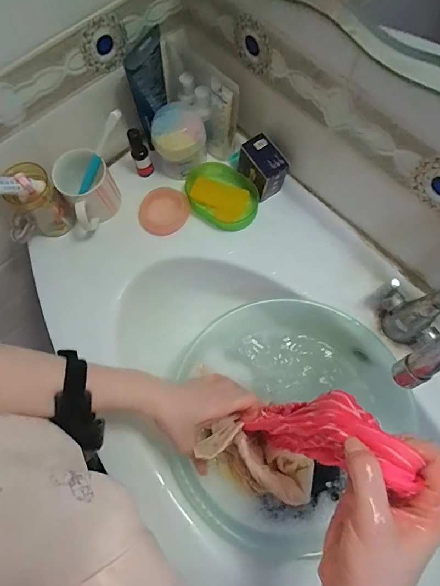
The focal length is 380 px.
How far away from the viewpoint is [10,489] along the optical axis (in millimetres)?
244

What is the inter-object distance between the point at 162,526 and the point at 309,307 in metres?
0.354

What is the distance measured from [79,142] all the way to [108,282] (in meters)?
0.212

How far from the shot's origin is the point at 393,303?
513 millimetres

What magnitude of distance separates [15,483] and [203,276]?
41.6cm

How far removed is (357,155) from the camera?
492 mm

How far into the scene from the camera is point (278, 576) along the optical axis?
0.463m

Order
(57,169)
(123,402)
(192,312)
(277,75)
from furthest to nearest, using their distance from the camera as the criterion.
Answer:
(192,312), (57,169), (277,75), (123,402)

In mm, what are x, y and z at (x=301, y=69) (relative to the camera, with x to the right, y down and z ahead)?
(98, -269, 468)

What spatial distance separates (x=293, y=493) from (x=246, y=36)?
572 mm

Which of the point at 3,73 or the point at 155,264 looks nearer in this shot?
the point at 3,73

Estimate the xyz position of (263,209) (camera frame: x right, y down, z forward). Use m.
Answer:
(0.070, -0.133, 0.617)

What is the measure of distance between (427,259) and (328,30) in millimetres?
299

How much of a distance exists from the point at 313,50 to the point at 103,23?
0.878 ft

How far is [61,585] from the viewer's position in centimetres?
22.2

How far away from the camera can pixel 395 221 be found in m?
0.515

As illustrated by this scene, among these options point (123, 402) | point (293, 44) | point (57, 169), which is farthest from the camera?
point (57, 169)

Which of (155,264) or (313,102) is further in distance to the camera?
(155,264)

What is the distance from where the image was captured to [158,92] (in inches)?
22.89

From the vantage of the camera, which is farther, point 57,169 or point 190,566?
point 57,169

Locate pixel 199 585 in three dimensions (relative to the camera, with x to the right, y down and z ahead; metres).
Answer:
(-0.025, 0.360, 0.459)

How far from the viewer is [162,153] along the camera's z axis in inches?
23.47

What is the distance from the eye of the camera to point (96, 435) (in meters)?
0.427
